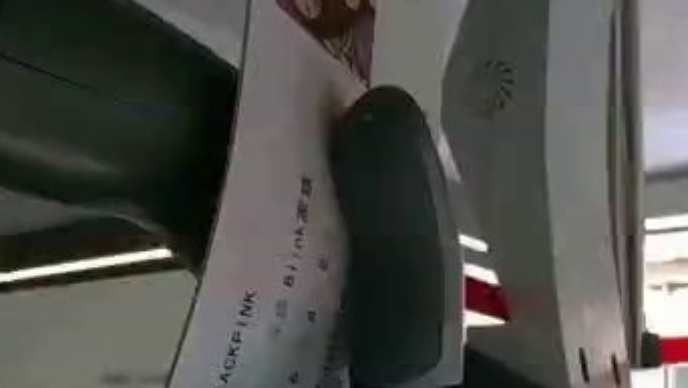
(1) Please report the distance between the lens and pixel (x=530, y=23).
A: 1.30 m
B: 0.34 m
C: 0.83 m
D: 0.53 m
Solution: A
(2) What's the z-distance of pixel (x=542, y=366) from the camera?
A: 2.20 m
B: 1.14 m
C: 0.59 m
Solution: B
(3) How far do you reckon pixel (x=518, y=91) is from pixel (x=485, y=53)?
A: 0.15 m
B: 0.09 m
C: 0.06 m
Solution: B
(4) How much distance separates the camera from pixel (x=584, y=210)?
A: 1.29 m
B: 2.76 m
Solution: A
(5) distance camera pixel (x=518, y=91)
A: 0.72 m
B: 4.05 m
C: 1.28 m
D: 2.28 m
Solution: C
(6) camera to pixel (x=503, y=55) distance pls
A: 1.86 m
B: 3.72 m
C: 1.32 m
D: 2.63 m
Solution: C
